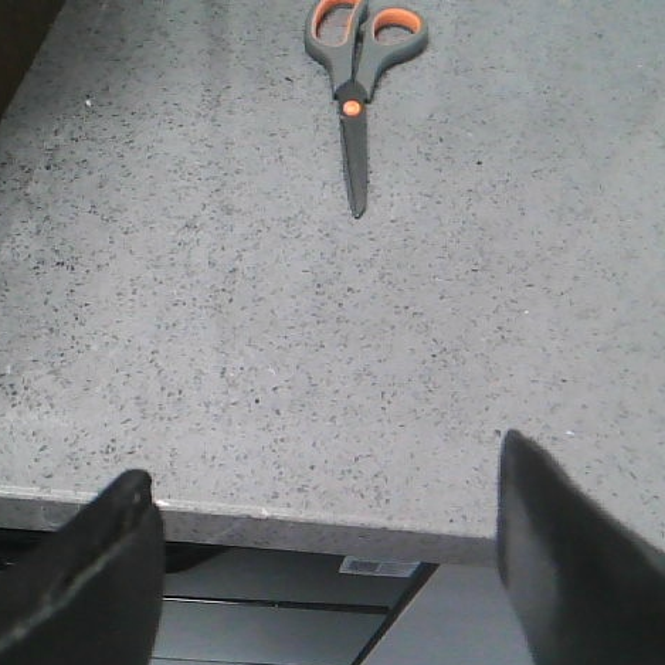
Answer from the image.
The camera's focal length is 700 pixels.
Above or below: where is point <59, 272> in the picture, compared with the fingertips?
above
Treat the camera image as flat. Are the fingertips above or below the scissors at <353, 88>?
below
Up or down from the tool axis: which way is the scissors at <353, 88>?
up
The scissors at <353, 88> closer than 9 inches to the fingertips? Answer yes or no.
no
